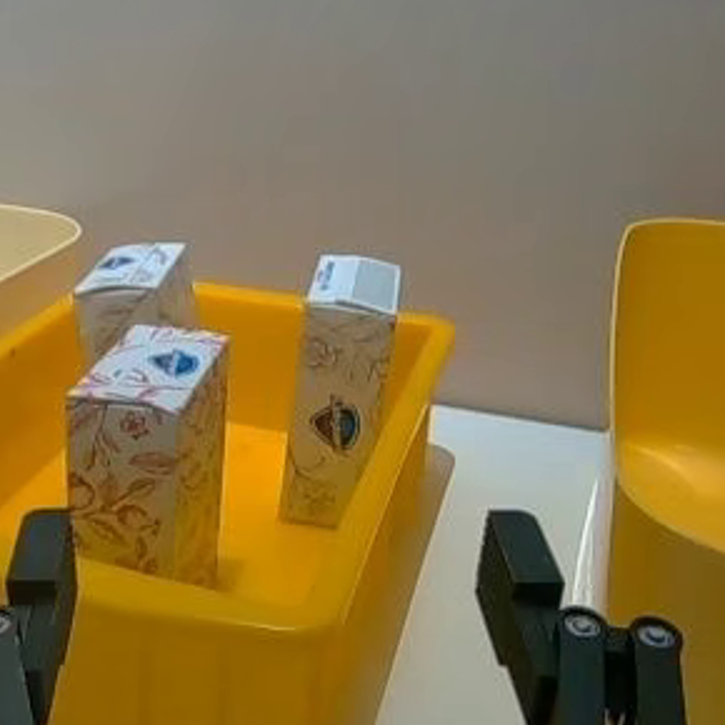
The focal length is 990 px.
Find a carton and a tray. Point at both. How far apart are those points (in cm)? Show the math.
Carton: pixel (351, 306), depth ≈ 37.0 cm
Tray: pixel (178, 676), depth ≈ 26.4 cm
Gap across the image ≈ 12.0 cm
Depth gap = 37.0 − 26.4 = 10.6 cm
Distance = √(gap across the image² + depth gap²) = √(12.0² + 10.6²) = 16.0 cm
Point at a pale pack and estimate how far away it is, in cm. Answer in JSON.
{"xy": [141, 283], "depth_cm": 38.2}
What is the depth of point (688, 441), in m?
0.470
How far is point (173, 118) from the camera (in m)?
0.533
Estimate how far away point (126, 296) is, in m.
0.379
